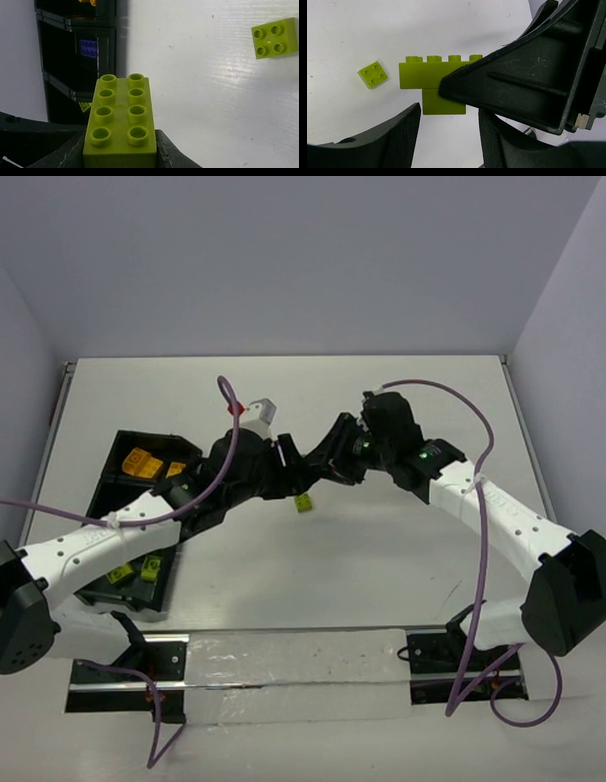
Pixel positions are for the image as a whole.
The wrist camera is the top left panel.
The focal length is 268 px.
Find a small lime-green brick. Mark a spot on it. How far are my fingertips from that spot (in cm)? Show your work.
Where the fingertips would meet: at (123, 133), depth ≈ 14.9 cm
Small lime-green brick: at (276, 38), depth ≈ 23.9 cm
Ahead = object depth - fingertip depth = 23.9 - 14.9 = 9.0 cm
Right of the fingertips ≈ 13.5 cm
Down from the fingertips ≈ -7.5 cm
Total distance = √(ahead² + right² + down²) = √(9.0² + 13.5² + (-7.5)²) = 17.9 cm
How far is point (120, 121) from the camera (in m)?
0.135
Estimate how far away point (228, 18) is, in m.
0.289
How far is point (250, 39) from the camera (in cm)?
27.5
